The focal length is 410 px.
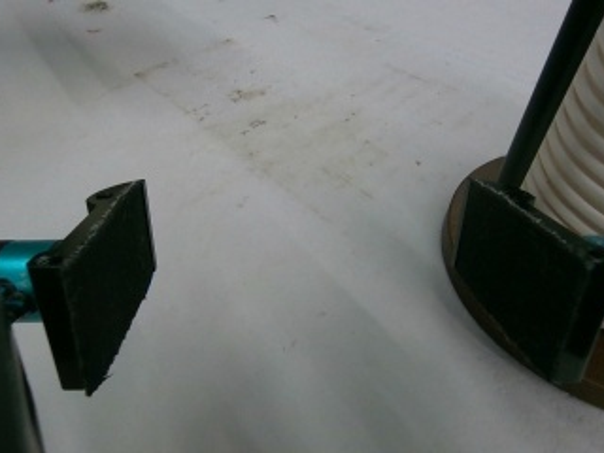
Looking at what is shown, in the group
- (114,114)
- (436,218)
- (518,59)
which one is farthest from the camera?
(518,59)

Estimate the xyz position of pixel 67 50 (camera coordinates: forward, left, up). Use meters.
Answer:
(0.280, 0.168, 0.127)

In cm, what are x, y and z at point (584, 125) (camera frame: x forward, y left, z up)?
(10.7, -7.0, 2.5)

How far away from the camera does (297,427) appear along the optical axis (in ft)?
0.375

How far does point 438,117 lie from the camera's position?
218mm

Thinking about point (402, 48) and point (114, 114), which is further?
point (402, 48)

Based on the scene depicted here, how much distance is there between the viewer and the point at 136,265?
0.095m

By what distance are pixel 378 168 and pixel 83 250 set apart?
0.467 ft

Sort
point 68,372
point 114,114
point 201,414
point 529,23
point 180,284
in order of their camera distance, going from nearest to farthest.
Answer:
1. point 68,372
2. point 201,414
3. point 180,284
4. point 114,114
5. point 529,23

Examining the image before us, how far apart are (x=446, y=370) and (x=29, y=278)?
4.46 inches

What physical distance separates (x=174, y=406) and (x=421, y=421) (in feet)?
0.231

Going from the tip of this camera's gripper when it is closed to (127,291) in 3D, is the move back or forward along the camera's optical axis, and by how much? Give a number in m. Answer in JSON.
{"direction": "back", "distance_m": 0.024}

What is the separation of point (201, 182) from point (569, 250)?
14.5 cm

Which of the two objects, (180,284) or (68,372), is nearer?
(68,372)

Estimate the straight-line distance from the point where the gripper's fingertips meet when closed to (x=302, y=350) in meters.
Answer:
0.035

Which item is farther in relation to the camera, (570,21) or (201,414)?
(201,414)

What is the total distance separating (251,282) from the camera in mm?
147

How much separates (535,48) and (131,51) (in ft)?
0.875

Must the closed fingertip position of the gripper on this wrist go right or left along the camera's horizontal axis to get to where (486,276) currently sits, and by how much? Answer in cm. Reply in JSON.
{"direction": "right", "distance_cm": 4.2}

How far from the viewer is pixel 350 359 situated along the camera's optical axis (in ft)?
0.419

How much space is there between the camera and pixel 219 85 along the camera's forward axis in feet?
0.796

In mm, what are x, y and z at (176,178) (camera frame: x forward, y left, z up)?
(185, 58, 22)

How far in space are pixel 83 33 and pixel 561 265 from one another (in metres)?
0.346

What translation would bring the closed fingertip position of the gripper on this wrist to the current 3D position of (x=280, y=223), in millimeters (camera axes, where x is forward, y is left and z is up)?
(54, 9, 10)

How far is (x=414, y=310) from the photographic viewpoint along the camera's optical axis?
0.458ft

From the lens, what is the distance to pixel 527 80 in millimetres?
242

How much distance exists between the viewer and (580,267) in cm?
7.2
